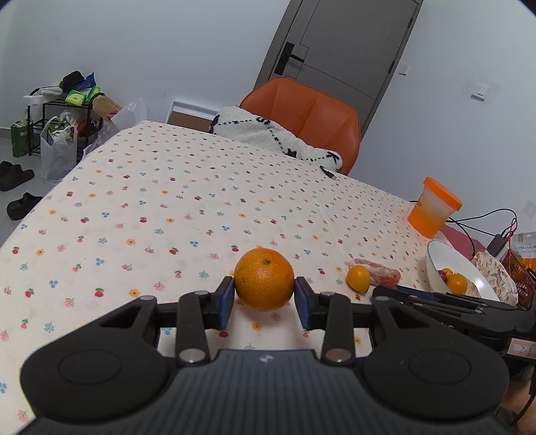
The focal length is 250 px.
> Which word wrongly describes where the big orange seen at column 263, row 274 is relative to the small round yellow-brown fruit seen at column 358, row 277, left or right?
Right.
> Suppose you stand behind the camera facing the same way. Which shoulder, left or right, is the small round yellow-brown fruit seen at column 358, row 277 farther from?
Left.
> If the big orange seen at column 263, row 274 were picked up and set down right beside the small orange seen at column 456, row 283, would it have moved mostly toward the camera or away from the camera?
Away from the camera.
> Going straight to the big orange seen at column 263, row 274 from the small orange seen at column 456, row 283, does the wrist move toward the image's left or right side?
Left.
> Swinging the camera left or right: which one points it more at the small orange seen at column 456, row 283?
Right.
